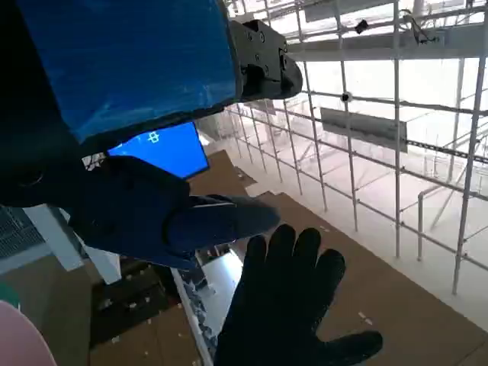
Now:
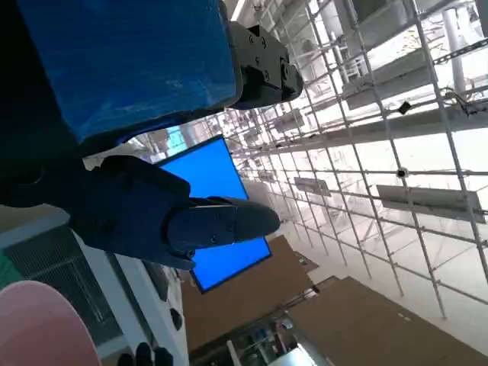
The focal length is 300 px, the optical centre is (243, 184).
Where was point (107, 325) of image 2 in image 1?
[27, 232]
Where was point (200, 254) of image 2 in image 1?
hidden
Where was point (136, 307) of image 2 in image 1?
[57, 216]
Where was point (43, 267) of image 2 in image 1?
out of view
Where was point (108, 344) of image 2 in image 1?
[31, 251]
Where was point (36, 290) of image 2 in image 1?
out of view
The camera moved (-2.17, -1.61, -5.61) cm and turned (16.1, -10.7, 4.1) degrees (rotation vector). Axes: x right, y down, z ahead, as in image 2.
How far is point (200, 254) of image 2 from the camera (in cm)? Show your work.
In image 1: hidden, so can't triangulate
Depth by eye: about 119.5 cm
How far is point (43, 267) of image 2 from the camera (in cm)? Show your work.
In image 1: out of view, so can't triangulate
Depth by eye: about 110.9 cm
